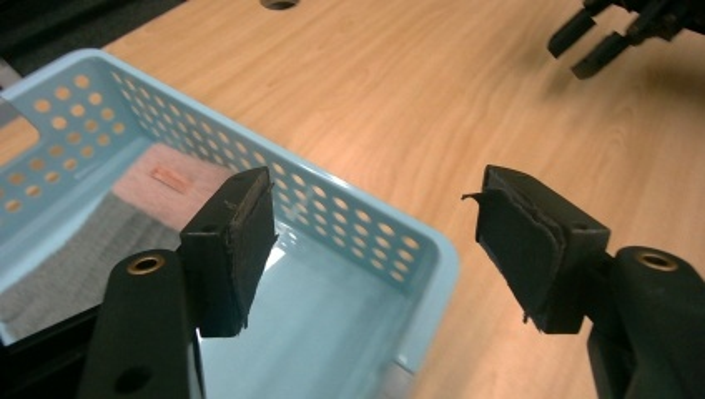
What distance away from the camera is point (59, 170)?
273 mm

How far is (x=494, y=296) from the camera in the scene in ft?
0.831

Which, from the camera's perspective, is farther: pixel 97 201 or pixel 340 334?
pixel 97 201

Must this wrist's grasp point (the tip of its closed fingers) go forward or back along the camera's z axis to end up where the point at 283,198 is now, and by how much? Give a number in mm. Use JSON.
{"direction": "forward", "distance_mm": 131}

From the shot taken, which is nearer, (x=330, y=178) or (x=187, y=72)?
(x=330, y=178)

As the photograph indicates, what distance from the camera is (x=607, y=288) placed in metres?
0.068

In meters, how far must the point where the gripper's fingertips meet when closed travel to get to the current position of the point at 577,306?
0.056

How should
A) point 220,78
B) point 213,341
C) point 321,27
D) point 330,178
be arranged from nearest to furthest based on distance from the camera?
1. point 330,178
2. point 213,341
3. point 220,78
4. point 321,27

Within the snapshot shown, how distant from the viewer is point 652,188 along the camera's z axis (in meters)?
0.305

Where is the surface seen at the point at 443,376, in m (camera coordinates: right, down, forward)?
(0.057, 0.111, 0.226)

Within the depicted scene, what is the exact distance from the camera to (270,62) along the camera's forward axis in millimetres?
380

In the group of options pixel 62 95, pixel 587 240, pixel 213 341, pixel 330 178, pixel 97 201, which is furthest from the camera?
pixel 97 201

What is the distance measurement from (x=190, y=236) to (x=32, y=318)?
25.3 centimetres

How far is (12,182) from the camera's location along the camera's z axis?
0.251 m

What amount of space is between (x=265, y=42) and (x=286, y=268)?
267 mm

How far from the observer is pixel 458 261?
177 millimetres

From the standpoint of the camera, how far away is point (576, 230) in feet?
0.229

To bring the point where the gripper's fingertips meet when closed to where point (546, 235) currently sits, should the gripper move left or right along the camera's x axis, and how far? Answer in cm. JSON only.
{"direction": "right", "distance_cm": 3.1}

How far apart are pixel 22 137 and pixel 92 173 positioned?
0.290 feet

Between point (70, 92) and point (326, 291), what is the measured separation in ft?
0.754

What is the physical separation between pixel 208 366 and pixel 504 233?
206 millimetres

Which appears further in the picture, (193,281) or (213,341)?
(213,341)

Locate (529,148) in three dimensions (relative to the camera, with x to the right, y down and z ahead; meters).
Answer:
(0.160, -0.046, 0.325)

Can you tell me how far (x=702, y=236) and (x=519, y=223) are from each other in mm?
307

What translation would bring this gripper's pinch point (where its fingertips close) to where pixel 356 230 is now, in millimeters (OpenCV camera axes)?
(-7, 11, 105)

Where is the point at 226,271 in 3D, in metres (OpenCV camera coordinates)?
(-0.026, 0.015, 0.074)

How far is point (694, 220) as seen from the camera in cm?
29.0
